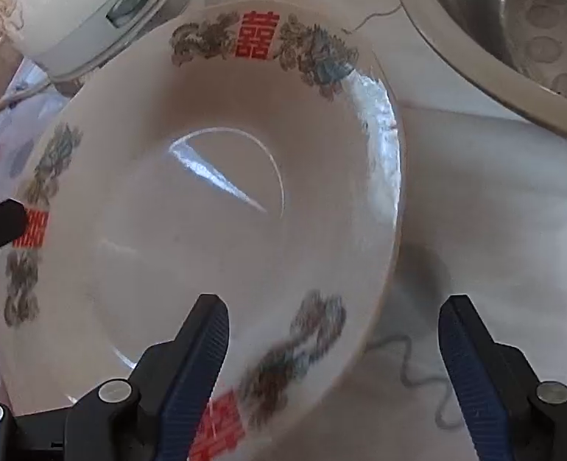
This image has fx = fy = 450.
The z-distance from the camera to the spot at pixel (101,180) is 21.1 centimeters.
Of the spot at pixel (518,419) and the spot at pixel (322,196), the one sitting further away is the spot at pixel (322,196).
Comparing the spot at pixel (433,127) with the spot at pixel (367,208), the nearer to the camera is the spot at pixel (367,208).
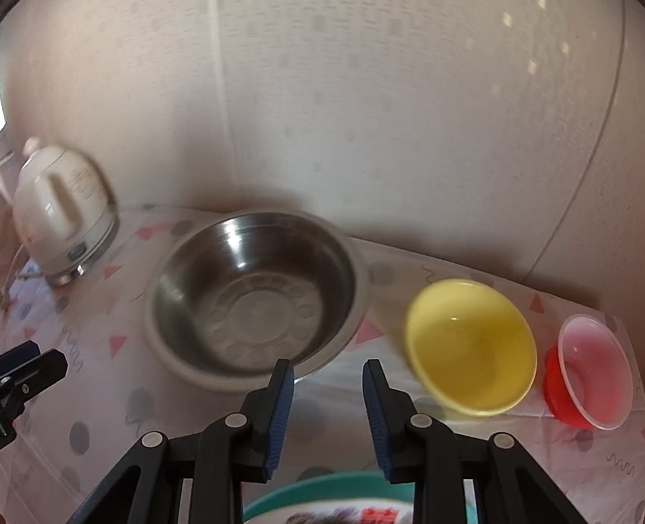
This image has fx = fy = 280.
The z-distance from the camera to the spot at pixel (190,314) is 22.1 centimeters.
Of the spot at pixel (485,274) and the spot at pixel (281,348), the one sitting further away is the spot at pixel (485,274).
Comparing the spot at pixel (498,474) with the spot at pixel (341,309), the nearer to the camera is the spot at pixel (498,474).
